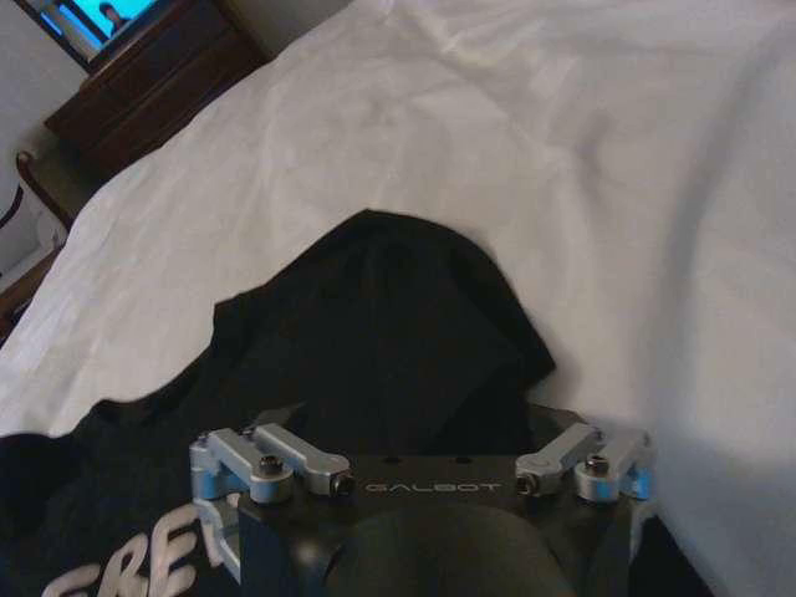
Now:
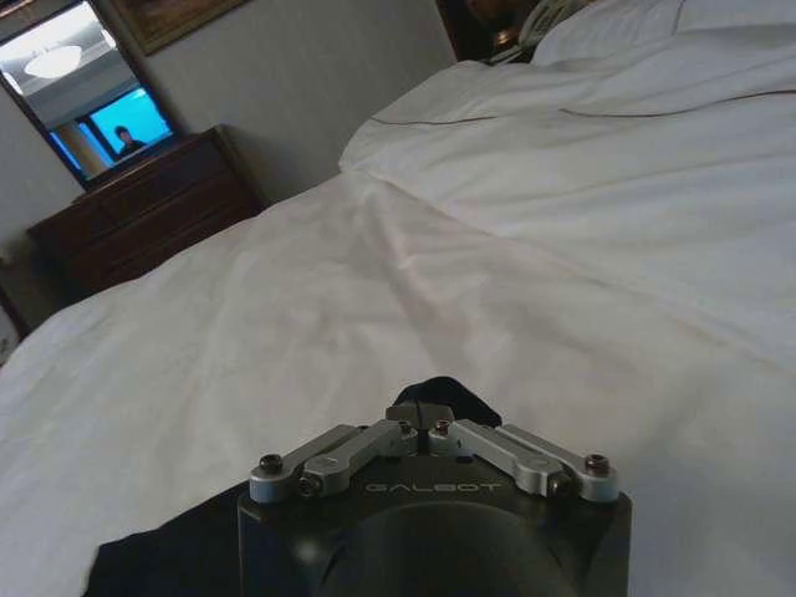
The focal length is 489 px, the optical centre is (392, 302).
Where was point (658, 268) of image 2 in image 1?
out of view
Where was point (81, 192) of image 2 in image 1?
[85, 75]
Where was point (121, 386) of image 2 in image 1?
[188, 212]
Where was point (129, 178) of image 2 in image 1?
[130, 51]
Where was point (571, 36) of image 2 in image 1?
out of view
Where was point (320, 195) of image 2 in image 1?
[340, 20]
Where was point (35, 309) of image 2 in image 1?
[72, 198]
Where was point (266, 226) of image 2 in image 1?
[290, 61]
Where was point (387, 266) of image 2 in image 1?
[431, 50]
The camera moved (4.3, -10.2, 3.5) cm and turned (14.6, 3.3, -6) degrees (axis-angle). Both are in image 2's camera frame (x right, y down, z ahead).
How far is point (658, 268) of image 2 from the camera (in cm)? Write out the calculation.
Same point in image 1: out of view, so can't triangulate
Depth by eye: about 32.5 cm
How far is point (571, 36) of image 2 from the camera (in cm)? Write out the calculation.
Same point in image 1: out of view, so can't triangulate
Depth by eye: about 125.5 cm
